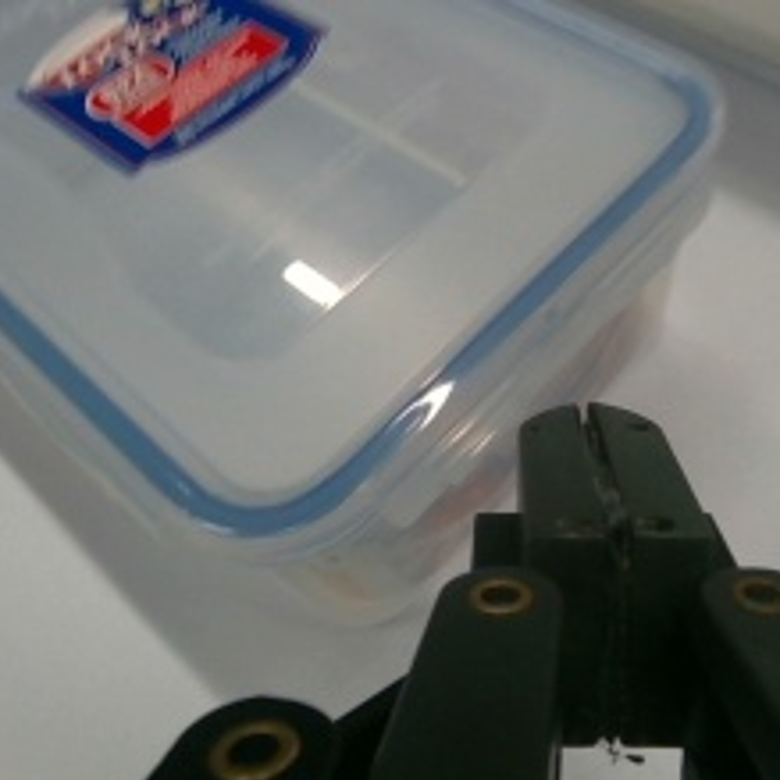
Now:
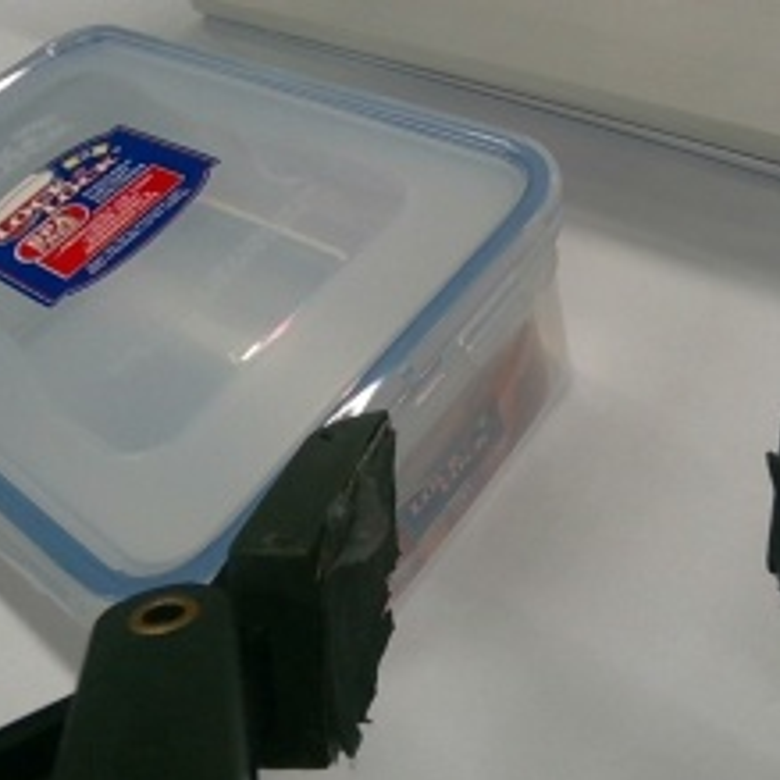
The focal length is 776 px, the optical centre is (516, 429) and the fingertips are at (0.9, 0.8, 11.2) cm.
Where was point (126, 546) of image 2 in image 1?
[222, 467]
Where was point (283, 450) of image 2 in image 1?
[401, 387]
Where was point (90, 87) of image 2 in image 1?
out of view
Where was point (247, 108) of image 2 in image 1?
out of view
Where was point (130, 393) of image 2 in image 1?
[224, 294]
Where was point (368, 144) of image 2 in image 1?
[499, 44]
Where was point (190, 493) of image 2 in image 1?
[296, 419]
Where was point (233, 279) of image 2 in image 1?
[335, 185]
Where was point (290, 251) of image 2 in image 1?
[398, 163]
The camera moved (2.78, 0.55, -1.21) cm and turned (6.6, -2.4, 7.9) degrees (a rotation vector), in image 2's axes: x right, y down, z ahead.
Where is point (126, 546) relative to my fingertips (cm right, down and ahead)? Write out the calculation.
In image 1: (222, 467)
Lens distortion: small
With the camera's turn undone = (222, 467) rotated by (-6.6, 2.4, -7.9) degrees = (269, 594)
Parallax in x = 269 - 126 = 143 px
Pixels from centre = 269 - 516 = -247 px
Depth = (focal length · move right - pixels from centre · move ahead) / parallax = (776 · 2.78 - (-247) · (-1.21)) / 143 = (2157.28 - 298.87) / 143 = 1858.41 / 143 = 13.0 cm
Right of the camera = (x - centre x) · depth / focal length = (126 - 516) · 13.0 / 776 = -6.5 cm
Down from the camera = (y - centre y) · depth / focal length = (546 - 429) · 13.0 / 776 = 2.0 cm
From the fingertips = (right, down, depth) - fingertips = (-6.5, 2.0, 13.0) - (0.9, 0.8, 11.2) = (-7.4, 1.2, 1.8) cm
Between the fingers? no
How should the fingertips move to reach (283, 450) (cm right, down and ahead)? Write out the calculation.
In image 1: (401, 387)
Lens distortion: small
With the camera's turn undone = (401, 387) rotated by (-6.6, 2.4, -7.9) degrees = (435, 490)
Parallax in x = 435 - 283 = 152 px
Pixels from centre = 435 - 516 = -81 px
Depth = (focal length · move right - pixels from centre · move ahead) / parallax = (776 · 2.78 - (-81) · (-1.21)) / 152 = (2157.28 - 98.01) / 152 = 2059.27 / 152 = 13.5 cm
Right of the camera = (x - centre x) · depth / focal length = (283 - 516) · 13.5 / 776 = -4.1 cm
Down from the camera = (y - centre y) · depth / focal length = (450 - 429) · 13.5 / 776 = 0.4 cm
From the fingertips = (right, down, depth) - fingertips = (-4.1, 0.4, 13.5) - (0.9, 0.8, 11.2) = (-5.0, -0.4, 2.3) cm
Between the fingers? no
